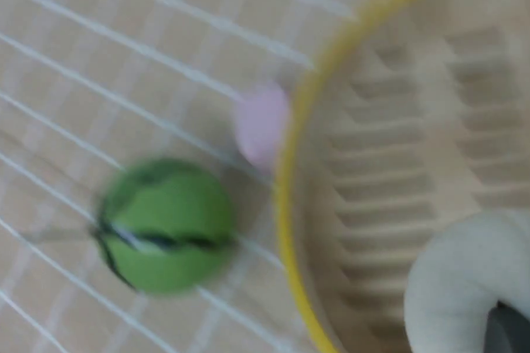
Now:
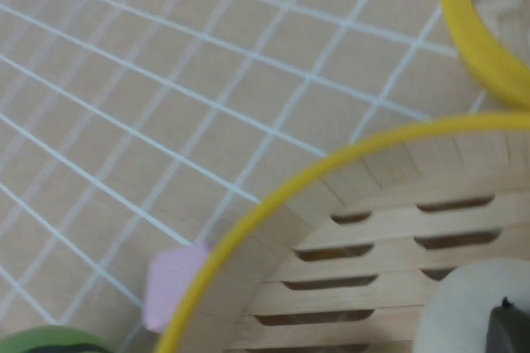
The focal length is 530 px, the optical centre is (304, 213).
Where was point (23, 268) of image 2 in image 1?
[85, 131]
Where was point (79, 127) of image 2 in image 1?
[117, 3]
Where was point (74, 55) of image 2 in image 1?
out of view
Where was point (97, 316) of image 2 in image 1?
hidden
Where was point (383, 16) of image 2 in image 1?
out of view
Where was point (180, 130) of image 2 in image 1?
[223, 2]
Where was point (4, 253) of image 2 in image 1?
[65, 117]
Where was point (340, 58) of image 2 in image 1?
out of view
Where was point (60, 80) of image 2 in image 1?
out of view
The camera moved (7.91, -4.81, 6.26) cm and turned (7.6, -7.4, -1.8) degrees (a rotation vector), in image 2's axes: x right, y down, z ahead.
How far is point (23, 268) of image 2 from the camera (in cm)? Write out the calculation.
In image 1: (85, 131)
Lens distortion: small
Corrected for the turn = (85, 131) rotated by (-7.6, 7.4, 1.8) degrees = (165, 199)
Shift in x = 165 - 23 = 142 px
Pixels from centre = 165 - 304 = -139 px
Depth = (focal length · move right - pixels from centre · move ahead) / shift = (530 · 7.91 - (-139) · 6.26) / 142 = (4192.3 - (-870.14)) / 142 = 5062.44 / 142 = 35.7 cm
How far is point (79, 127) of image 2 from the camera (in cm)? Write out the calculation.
In image 1: (117, 3)
Lens distortion: small
Corrected for the turn = (117, 3) rotated by (-7.6, 7.4, 1.8) degrees = (202, 82)
Shift in x = 202 - 79 = 123 px
Pixels from centre = 202 - 304 = -102 px
Depth = (focal length · move right - pixels from centre · move ahead) / shift = (530 · 7.91 - (-102) · 6.26) / 123 = (4192.3 - (-638.52)) / 123 = 4830.82 / 123 = 39.3 cm
